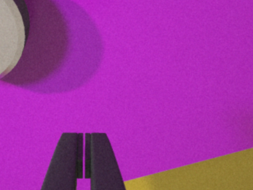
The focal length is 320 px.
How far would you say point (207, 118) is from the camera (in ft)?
1.024

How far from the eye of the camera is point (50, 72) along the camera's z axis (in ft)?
0.877

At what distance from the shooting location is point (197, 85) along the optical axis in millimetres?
292

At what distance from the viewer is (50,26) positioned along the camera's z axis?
9.75 inches

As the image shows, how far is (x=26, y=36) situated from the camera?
8.89 inches

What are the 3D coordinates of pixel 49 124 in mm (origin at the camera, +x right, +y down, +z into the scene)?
(-70, 27, 293)

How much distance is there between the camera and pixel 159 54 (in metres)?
0.272

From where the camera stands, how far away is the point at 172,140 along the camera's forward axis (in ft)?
1.051

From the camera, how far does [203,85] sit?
11.54 inches

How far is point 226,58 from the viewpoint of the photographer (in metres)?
0.283

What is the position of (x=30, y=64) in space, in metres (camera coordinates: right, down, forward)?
(-0.079, -0.025, 0.261)
